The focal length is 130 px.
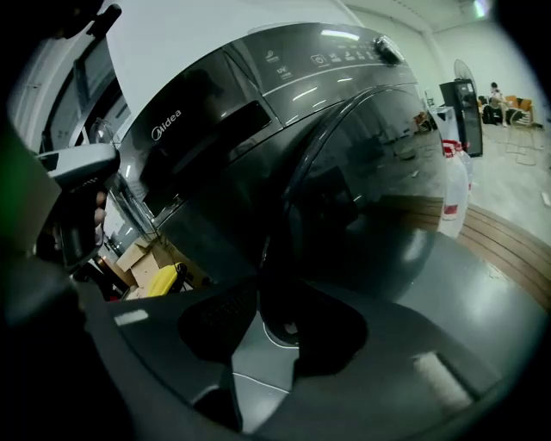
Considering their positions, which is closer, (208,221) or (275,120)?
(275,120)

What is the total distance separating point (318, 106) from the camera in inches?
4.41

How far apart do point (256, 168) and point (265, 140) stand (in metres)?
0.03

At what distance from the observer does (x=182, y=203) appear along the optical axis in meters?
0.14

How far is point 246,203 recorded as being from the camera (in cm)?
14.5

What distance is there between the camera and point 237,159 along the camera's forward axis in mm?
126

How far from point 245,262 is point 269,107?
190 millimetres

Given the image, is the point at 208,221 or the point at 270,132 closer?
the point at 270,132

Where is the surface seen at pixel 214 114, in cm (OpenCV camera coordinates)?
(-6.2, -10.3, 10.5)

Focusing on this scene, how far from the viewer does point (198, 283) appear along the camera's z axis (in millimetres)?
1023

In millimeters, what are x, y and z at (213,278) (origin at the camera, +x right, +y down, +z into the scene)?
(-99, 98, 184)

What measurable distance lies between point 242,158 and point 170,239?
147 millimetres

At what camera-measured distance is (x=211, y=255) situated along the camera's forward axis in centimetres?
16.6

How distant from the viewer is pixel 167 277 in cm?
46.9

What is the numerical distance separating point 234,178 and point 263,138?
0.05 m

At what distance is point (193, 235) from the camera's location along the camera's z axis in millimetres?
153

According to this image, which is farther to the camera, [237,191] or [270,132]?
[237,191]
